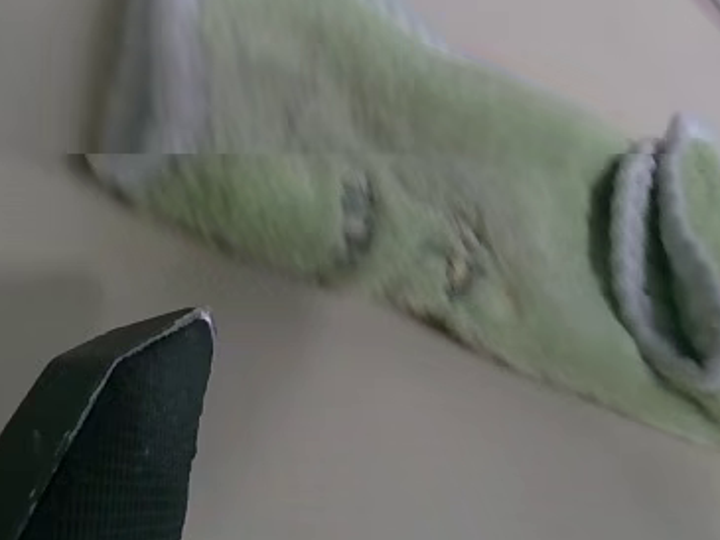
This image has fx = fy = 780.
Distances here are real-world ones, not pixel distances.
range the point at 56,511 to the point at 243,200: 9.1 centimeters
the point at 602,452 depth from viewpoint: 21.1 centimeters
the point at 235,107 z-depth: 15.5 centimeters
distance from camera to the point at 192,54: 15.3 centimeters
